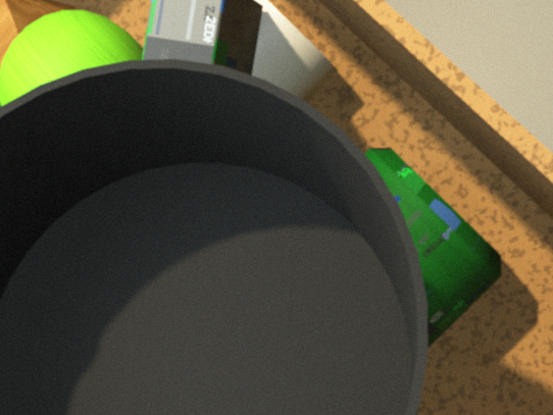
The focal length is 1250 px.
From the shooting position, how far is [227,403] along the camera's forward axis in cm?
45.1

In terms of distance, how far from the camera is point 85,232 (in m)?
0.474

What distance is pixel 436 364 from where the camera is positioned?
22.02 inches

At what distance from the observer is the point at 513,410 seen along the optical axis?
0.544m

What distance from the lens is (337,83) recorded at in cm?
60.2

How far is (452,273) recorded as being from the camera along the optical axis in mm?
501

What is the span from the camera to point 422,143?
581 millimetres

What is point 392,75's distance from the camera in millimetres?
593

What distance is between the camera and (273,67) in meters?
0.556
